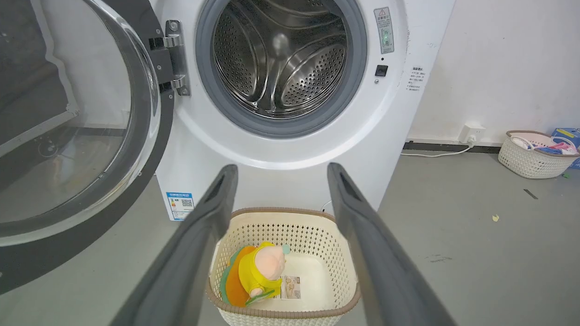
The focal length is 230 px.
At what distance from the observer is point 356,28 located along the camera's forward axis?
411 mm

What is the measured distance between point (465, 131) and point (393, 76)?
3.039ft

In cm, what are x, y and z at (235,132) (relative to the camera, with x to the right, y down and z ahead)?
(-13.0, -7.2, 52.6)

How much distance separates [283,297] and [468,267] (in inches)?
21.05

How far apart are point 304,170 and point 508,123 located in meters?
1.223

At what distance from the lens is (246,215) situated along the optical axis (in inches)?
21.87

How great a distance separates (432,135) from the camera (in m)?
1.139

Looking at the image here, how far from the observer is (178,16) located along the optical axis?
1.296 ft

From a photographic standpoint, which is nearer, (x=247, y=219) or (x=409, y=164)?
(x=247, y=219)

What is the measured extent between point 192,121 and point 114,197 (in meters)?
0.260

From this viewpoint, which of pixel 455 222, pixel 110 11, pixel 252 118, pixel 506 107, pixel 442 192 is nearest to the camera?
pixel 110 11

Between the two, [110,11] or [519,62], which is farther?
[519,62]

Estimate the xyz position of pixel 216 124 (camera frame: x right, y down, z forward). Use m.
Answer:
(-0.171, -0.088, 0.514)

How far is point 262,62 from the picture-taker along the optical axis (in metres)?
0.772

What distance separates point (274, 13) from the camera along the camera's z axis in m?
0.650

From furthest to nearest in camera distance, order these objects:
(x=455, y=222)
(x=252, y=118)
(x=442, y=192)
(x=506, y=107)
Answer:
1. (x=506, y=107)
2. (x=442, y=192)
3. (x=455, y=222)
4. (x=252, y=118)

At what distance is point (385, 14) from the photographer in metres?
0.400

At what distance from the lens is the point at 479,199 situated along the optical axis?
88.1 cm

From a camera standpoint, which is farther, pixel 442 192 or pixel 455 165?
pixel 455 165

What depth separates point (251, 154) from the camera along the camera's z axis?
1.824ft

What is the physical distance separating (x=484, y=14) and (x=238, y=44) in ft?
3.160

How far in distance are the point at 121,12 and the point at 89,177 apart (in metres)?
0.246

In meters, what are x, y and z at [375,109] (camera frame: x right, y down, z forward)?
(0.189, -0.120, 0.502)
